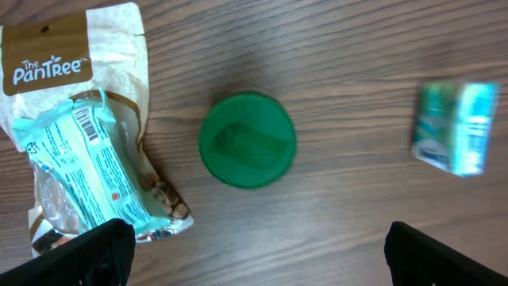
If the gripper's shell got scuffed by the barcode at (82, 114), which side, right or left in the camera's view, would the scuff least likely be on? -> right
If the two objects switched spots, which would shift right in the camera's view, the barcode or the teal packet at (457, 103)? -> the barcode
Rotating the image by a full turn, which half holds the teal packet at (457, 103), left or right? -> right
